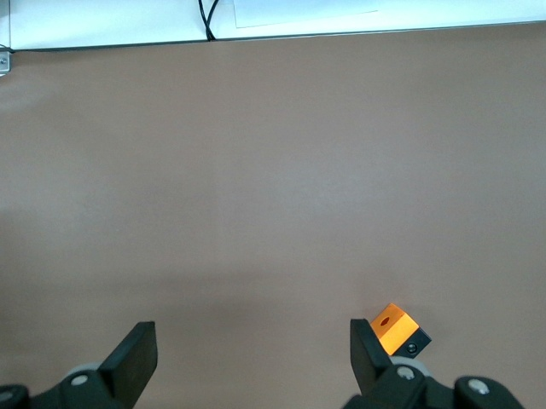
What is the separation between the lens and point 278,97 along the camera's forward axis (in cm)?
65.8

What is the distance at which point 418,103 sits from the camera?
0.65 meters

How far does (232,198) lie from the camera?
2.137ft

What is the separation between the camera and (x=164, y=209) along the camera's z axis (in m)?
0.65

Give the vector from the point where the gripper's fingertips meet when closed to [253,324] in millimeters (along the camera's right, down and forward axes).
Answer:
(-31, 171, 478)

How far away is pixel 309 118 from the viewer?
2.149 feet

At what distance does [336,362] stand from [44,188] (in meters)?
0.67

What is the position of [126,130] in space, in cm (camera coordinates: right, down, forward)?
(-29.8, -15.1, 66.0)

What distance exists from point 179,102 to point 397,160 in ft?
1.48

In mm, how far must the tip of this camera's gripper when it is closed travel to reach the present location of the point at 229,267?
493

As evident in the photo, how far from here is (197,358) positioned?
25.22 inches

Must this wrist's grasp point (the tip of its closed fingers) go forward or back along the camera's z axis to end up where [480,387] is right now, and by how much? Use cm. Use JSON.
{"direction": "back", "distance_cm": 7.0}

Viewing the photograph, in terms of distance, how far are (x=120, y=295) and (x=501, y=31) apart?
92.3 centimetres

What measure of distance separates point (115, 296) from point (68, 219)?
0.596 ft

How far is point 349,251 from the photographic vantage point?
25.36 inches

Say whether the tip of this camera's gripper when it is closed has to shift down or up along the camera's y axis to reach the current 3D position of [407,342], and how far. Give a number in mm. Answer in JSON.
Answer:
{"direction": "down", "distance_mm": 178}

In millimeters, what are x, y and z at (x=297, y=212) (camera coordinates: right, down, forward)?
(43, 13, 649)

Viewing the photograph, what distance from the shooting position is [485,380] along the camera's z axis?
0.319ft

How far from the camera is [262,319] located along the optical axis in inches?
25.27

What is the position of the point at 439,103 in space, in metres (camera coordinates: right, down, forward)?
(0.327, -0.204, 0.652)

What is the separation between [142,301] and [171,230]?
0.496 ft

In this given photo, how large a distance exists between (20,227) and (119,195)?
0.683 ft
